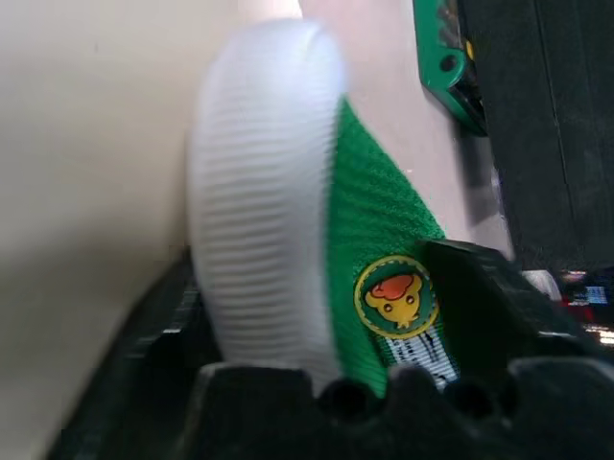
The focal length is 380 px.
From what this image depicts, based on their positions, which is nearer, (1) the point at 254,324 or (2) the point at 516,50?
(1) the point at 254,324

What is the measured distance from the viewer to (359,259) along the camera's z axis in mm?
103

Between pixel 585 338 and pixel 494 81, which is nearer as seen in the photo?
pixel 585 338

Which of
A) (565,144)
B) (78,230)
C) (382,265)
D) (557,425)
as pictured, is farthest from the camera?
(565,144)

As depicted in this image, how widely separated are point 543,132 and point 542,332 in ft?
0.81

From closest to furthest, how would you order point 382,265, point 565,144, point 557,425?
point 557,425 < point 382,265 < point 565,144

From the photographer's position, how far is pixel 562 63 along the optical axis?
0.813 ft

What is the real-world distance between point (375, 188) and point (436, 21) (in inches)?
9.70

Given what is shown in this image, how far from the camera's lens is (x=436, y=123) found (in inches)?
11.38

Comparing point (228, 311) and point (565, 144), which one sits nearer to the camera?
point (228, 311)

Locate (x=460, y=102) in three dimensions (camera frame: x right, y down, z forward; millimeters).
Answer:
(119, -97, 286)

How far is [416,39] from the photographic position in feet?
0.94

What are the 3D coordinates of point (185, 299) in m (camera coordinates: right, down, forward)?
(-0.021, 0.012, 0.066)

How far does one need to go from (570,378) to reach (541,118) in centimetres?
25.7

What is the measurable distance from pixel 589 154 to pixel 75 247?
0.963ft

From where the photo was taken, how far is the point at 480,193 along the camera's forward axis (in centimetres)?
34.6

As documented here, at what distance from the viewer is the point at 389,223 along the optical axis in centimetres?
10.6

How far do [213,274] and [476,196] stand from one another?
32.0 centimetres

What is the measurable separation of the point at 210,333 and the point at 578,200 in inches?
10.87

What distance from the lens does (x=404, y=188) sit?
10.9 cm

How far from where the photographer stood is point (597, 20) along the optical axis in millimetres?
234

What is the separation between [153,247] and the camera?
0.08 m

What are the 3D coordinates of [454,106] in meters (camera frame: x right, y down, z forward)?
(0.118, -0.096, 0.294)
